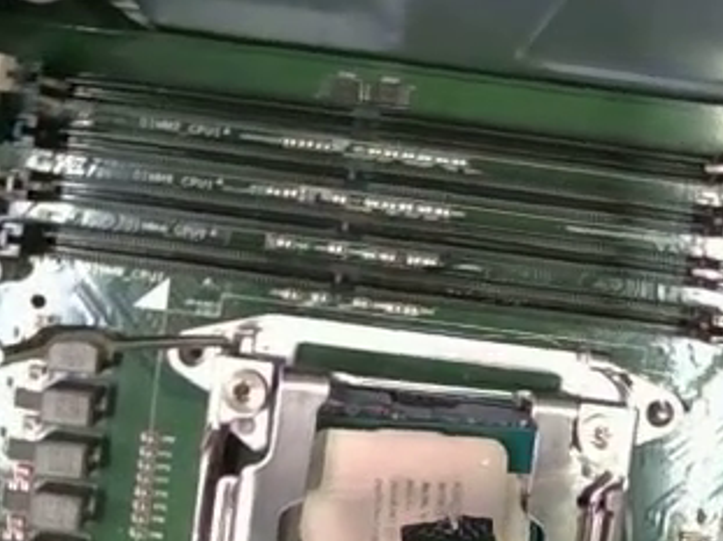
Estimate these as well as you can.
In this image, the depth of pixel x=145, y=284 is roughly 18.7 cm.
Pixel x=294, y=207 has a depth from the camera of 18.3 cm.
Pixel x=61, y=293 appears at a camera distance of 18.7 cm.
Pixel x=36, y=305 is at a depth of 18.7 cm.
The range from the camera to pixel x=45, y=437 is 18.5 cm.
The z-distance from the camera to pixel x=182, y=80 is 18.3 cm.
